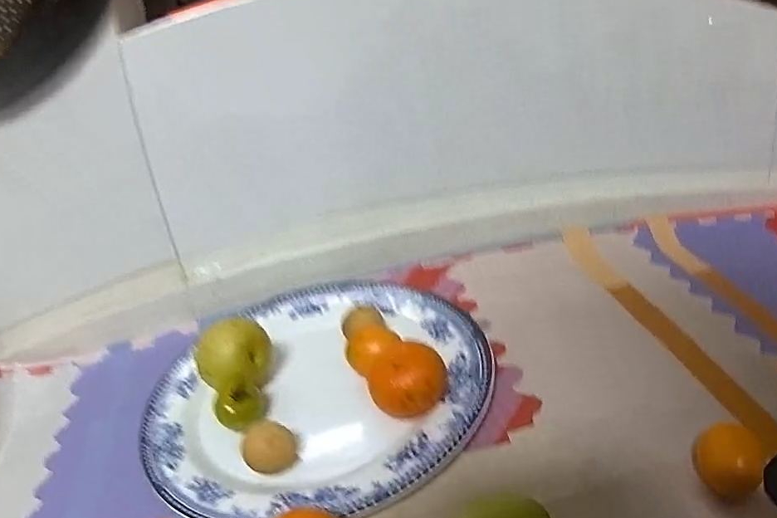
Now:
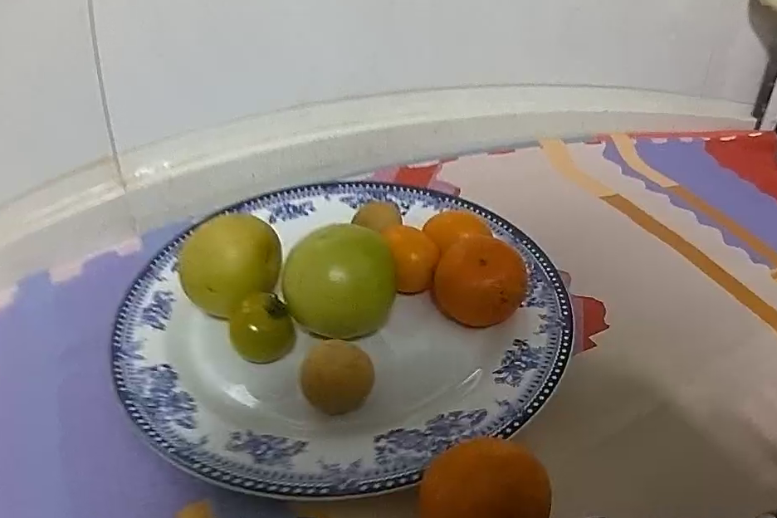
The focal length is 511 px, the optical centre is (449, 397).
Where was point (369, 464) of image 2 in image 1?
[262, 514]
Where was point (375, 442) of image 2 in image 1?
[273, 499]
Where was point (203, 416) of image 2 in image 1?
[184, 462]
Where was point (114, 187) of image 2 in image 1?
[178, 282]
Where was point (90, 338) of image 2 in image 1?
[145, 396]
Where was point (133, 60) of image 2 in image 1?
[181, 186]
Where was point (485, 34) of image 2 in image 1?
[489, 135]
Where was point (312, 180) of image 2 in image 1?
[332, 280]
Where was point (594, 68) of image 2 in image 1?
[621, 152]
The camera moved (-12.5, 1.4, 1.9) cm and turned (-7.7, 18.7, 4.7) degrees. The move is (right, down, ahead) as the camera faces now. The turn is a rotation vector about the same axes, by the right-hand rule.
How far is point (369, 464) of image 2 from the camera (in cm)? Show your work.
Match in image 1: (262, 514)
Lens distortion: too large to triangulate
Estimated depth ≈ 17.0 cm
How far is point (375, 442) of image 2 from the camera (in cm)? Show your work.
Match in image 1: (273, 499)
Lens distortion: too large to triangulate
Estimated depth ≈ 17.9 cm
